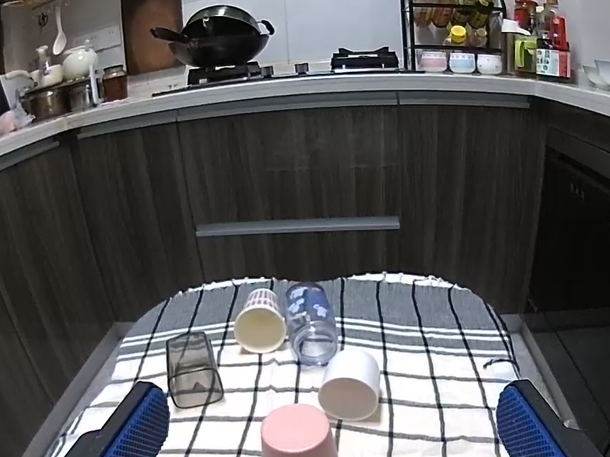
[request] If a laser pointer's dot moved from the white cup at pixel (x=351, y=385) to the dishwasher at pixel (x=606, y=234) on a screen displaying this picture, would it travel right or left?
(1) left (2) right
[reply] 2
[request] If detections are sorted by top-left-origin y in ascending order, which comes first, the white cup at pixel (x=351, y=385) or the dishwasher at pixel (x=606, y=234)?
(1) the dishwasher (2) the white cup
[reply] 1
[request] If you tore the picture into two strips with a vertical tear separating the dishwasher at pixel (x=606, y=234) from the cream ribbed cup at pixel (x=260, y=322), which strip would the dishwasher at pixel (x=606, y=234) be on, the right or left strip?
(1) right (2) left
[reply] 1
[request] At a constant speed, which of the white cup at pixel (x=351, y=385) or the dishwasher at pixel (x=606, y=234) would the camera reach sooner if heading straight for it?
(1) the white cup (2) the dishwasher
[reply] 1
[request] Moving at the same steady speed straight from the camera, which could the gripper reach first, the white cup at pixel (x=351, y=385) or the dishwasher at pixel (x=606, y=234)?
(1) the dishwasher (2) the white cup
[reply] 2
